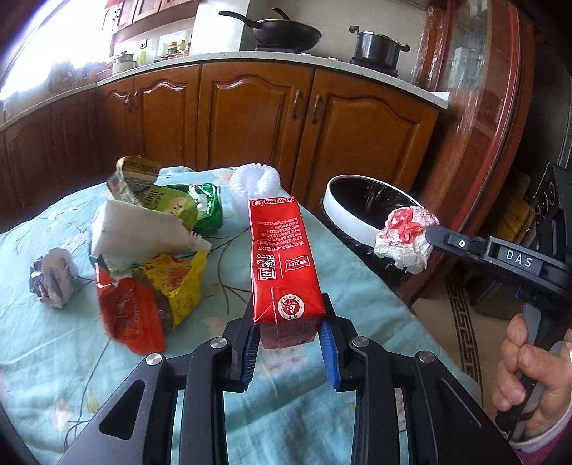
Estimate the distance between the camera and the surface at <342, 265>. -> ~10.5 in
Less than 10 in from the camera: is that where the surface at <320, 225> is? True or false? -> false
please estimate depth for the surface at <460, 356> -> ~26.6 in
